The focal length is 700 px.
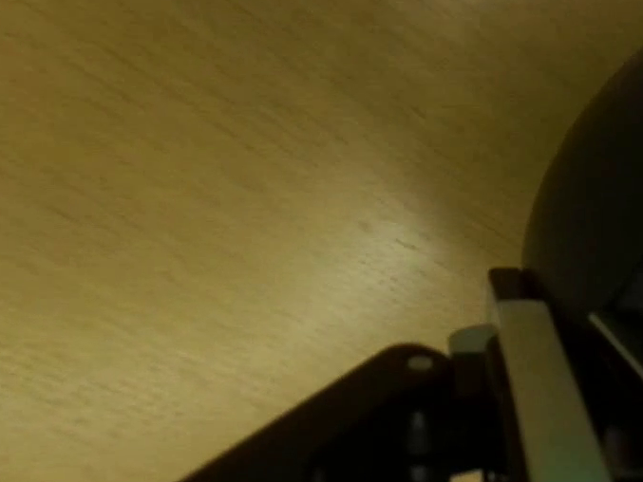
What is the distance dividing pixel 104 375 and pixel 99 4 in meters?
0.133

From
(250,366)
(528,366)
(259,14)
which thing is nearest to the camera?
(528,366)

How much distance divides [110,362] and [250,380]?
5.1 centimetres

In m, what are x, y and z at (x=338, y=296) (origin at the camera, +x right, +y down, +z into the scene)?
(0.007, 0.021, 0.265)

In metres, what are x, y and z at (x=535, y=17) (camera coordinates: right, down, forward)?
(0.073, -0.077, 0.231)

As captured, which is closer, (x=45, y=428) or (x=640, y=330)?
(x=640, y=330)

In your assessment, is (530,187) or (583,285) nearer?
(583,285)

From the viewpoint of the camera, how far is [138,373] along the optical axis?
0.896 ft

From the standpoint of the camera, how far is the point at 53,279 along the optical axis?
259 millimetres

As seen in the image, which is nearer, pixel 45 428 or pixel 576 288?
pixel 576 288

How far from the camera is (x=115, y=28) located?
0.230 meters

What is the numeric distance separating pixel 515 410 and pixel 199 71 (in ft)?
0.571

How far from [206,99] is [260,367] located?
104 millimetres

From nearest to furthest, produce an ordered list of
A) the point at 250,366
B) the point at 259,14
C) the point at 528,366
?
the point at 528,366 → the point at 259,14 → the point at 250,366

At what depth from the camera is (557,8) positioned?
230 mm

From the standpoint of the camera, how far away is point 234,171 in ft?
0.809

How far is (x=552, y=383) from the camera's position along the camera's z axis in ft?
0.326

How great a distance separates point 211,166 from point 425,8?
0.091 meters

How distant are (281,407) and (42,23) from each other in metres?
0.161

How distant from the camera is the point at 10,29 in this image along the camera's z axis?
23.0 centimetres

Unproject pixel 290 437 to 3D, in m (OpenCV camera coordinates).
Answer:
(-0.004, 0.027, 0.098)

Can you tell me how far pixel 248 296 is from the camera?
26.4cm

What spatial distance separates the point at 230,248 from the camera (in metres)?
0.257
